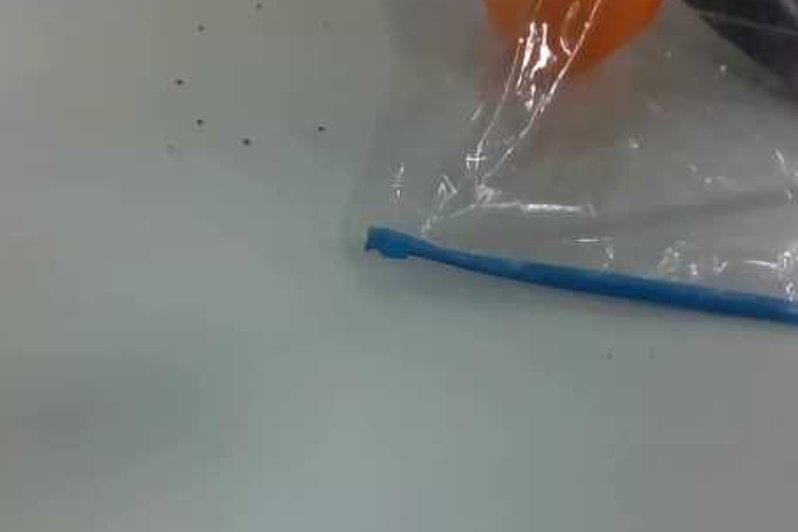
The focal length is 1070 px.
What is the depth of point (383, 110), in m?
0.446
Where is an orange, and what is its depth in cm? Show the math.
Position in the image: (573, 11)
Opposite edges: (494, 27), (643, 27)
Apparent span = 643 - 494 = 149 px
True span ≈ 6.1 cm
Depth = focal length × true span / apparent span = 1070 × 6.1 / 149 = 43.8 cm
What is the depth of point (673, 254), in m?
0.431
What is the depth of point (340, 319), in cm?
42.0
